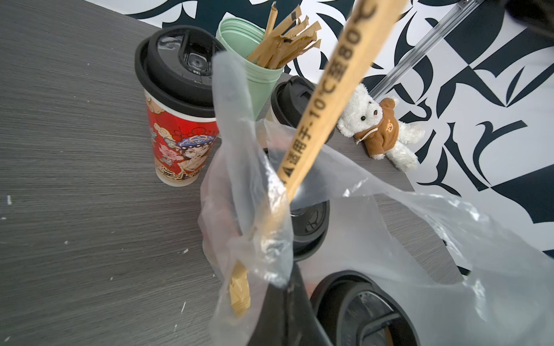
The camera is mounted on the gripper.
Q1. Determine whether the spot at pixel [183, 11] is positioned farther from the camera than the cream cup near [290, 96]. Answer yes or no.
A1. yes

Q2. Determine whether the cartoon lady near [186, 143] is positioned farther from the camera than the mint-green cup near [260, 77]. Answer yes or no.
A2. no

Q3. Determine whether the spot at pixel [112, 284] is positioned farther from the camera than the spot at pixel [455, 102]. Answer yes or no.
A3. no

Q4. Determine whether the spot at pixel [272, 274] is positioned farther from the camera than the spot at pixel [152, 218]. Answer yes or no.
A4. no

